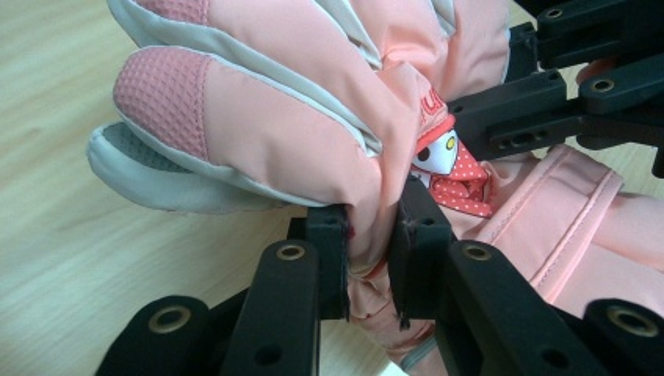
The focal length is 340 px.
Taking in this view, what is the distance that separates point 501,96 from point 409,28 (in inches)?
1.34

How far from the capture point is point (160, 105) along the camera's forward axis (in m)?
0.068

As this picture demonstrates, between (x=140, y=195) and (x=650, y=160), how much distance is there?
1.295 ft

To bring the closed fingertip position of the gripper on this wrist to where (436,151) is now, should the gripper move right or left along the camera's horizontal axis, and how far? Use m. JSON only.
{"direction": "right", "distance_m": 0.018}

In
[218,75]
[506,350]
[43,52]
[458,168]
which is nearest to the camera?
[506,350]

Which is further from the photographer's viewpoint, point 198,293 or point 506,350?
point 198,293

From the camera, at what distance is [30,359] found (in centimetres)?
15.5

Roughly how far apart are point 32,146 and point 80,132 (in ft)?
0.080

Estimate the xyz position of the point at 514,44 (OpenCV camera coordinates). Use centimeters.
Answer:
(6.3, -5.0, 11.7)

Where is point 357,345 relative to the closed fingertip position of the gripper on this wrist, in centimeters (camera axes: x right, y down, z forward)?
(0.5, 8.0, 7.5)

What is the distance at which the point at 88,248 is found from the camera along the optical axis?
6.95 inches

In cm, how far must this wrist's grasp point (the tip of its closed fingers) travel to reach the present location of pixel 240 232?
10.6

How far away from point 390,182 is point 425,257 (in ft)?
0.066

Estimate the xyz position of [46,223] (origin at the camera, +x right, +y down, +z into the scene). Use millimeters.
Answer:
(-150, 18, 176)

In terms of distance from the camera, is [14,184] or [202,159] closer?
[202,159]

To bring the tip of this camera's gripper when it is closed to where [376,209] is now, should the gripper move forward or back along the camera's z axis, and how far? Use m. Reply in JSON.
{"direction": "back", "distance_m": 0.028}

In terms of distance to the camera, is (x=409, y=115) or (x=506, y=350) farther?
(x=409, y=115)

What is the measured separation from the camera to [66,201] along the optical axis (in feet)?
0.599

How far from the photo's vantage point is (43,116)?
196 millimetres

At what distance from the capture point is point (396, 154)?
81mm

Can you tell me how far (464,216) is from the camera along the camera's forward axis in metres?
0.093

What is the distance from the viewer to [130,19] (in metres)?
0.073

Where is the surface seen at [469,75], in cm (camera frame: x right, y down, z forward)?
(3.8, -3.1, 9.3)

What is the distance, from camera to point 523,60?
0.395 ft

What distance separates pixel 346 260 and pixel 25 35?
0.260m

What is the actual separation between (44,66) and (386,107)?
0.236m

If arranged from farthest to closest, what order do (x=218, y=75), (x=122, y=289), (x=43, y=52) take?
(x=43, y=52) → (x=122, y=289) → (x=218, y=75)
